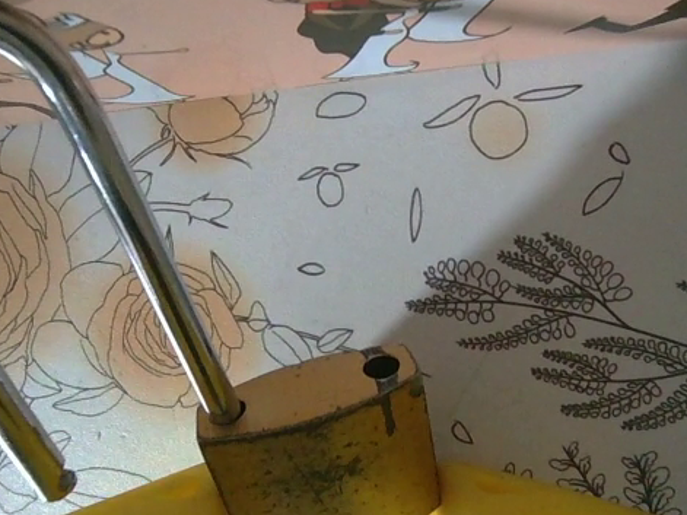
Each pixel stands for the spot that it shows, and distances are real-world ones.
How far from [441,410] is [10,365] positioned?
3.08 inches

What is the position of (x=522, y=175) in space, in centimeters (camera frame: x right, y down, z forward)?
(2.8, -1.3, 9.1)

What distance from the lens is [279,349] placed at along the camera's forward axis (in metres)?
0.096

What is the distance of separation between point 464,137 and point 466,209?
1.1 cm

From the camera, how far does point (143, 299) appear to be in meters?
0.099

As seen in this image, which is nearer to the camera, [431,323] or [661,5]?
[661,5]

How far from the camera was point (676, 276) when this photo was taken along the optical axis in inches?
3.45

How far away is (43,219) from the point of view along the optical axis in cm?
10.2

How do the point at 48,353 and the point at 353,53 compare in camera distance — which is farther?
the point at 48,353

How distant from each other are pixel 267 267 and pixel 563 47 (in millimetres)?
58

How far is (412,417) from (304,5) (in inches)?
2.13

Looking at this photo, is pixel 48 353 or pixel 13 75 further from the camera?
pixel 48 353

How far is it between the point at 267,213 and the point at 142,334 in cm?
3.1

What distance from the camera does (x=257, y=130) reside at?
9.7cm

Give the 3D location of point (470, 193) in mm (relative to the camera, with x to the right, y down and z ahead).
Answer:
(20, -10, 92)

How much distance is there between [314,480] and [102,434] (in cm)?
4.7

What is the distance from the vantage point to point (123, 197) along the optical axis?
6.4 centimetres

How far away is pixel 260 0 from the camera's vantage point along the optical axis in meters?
0.062

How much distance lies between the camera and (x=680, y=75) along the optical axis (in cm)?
8.8

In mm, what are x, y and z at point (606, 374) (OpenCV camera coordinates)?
(41, 18, 89)

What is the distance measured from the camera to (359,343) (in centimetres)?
9.4
